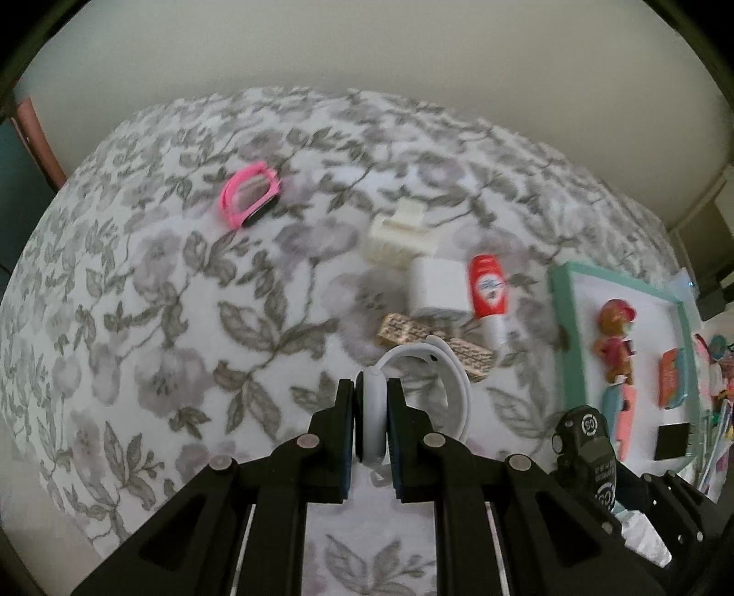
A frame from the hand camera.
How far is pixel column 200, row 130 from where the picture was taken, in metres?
0.299 m

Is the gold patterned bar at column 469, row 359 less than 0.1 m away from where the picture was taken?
no

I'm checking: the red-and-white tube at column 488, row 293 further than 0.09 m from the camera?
yes

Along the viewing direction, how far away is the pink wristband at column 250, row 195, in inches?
9.1 in

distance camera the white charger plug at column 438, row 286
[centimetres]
18.5 cm

